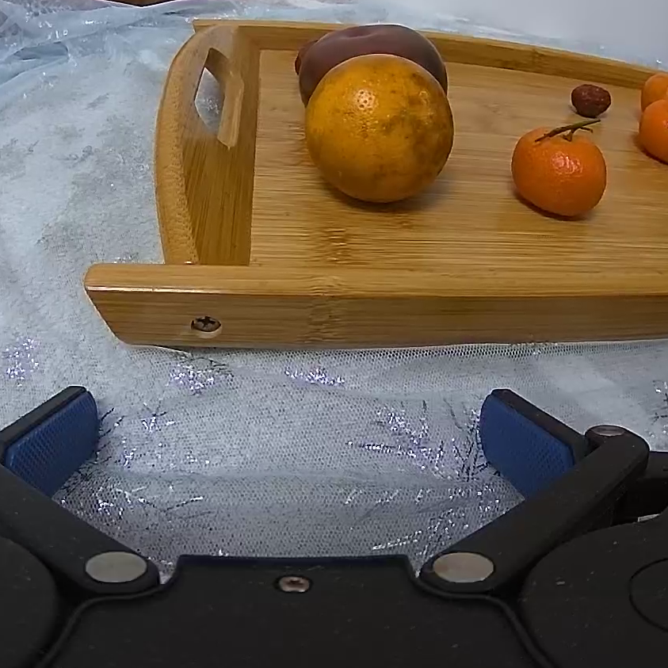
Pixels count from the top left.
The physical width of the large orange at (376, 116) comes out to 52 millimeters.
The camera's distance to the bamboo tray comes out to 157 millimeters.
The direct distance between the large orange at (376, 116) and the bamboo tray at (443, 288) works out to 66 millimeters.
